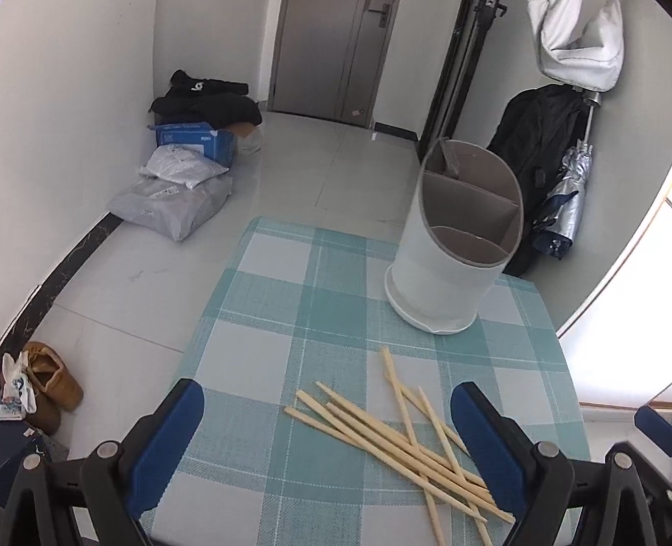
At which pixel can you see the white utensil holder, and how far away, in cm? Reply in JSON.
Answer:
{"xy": [451, 269], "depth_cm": 25.9}

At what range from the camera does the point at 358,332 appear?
303 millimetres

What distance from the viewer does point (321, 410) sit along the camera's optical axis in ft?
0.755

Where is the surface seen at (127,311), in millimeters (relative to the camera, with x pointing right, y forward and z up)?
(-586, 727, -97)

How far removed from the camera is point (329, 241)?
0.405 meters

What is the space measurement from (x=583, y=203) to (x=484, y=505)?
1.685 ft

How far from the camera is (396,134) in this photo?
2.356m

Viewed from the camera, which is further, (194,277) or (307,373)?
(194,277)

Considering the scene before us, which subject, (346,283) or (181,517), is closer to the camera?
(181,517)

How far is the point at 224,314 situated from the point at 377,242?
0.764 feet

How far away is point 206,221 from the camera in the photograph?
1078 mm

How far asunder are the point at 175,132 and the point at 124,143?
0.772ft

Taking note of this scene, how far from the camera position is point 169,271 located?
0.863 m

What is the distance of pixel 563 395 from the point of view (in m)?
0.280

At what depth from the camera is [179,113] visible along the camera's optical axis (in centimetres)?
97.7

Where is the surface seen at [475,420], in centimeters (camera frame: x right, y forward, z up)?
(4.5, 8.4, -4.6)

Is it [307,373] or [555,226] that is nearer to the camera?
[307,373]

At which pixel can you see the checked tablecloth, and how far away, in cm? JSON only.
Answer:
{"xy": [275, 319], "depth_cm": 29.4}

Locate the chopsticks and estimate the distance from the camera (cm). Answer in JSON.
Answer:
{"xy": [406, 456], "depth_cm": 20.6}

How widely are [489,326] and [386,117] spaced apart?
2.378m
